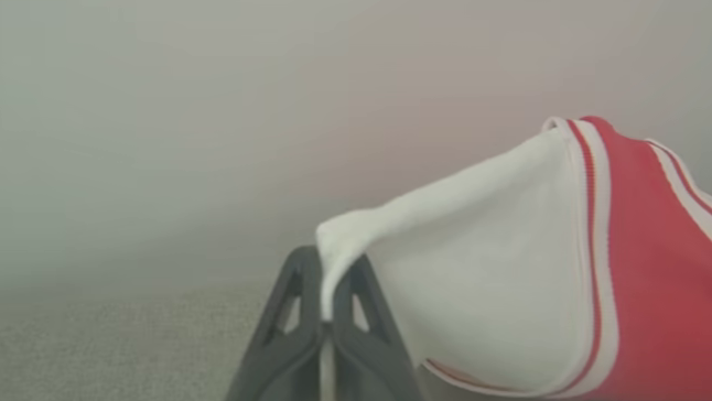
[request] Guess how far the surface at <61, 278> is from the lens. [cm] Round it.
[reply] Looks like 49 centimetres.
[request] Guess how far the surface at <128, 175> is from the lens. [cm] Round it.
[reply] Looks like 44 centimetres.
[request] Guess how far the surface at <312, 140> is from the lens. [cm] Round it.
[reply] Looks like 44 centimetres.
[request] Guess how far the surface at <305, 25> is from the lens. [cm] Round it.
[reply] Looks like 39 centimetres.
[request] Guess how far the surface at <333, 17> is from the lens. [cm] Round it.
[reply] Looks like 39 centimetres.
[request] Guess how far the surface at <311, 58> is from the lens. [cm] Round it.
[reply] Looks like 41 centimetres.
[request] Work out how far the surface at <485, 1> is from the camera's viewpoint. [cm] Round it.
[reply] Close to 40 centimetres.
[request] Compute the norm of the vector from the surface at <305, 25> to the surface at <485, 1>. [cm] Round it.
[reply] About 13 centimetres apart.
